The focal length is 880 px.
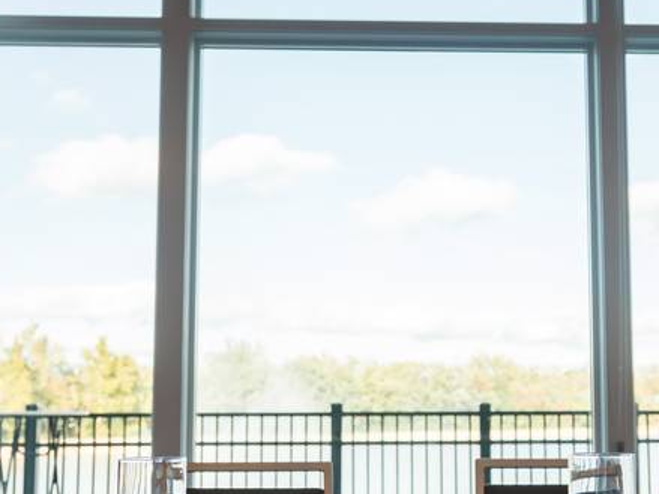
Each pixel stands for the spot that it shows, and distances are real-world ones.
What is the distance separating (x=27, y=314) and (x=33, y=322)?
3cm

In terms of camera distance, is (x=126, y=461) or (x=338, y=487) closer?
(x=126, y=461)

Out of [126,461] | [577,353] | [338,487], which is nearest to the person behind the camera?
[126,461]

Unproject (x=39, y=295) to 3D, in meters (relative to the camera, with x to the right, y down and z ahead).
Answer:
(-1.02, 0.18, 3.24)

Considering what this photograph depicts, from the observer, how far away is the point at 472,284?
3397 mm

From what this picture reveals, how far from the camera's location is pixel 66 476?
406 cm

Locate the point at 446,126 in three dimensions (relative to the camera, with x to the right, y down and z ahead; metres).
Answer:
(0.45, -0.45, 3.37)

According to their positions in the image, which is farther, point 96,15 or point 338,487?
point 338,487

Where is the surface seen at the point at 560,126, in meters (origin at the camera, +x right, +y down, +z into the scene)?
(0.86, -0.45, 3.24)

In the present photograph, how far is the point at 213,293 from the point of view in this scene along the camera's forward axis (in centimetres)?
323

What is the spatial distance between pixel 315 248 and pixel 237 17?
2.88 feet

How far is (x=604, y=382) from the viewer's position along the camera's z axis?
2.99 metres

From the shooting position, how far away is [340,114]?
3373 millimetres

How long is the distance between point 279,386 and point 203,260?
21.4 inches

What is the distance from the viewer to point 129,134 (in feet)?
10.8

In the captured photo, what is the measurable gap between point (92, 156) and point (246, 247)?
63cm

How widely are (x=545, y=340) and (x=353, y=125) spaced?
1087 mm

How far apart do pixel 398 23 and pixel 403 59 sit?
0.48 feet

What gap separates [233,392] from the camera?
3226 millimetres

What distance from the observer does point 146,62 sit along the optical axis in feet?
10.8

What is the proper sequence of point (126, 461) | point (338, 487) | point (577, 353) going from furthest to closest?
1. point (338, 487)
2. point (577, 353)
3. point (126, 461)

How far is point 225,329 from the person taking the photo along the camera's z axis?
3247 mm
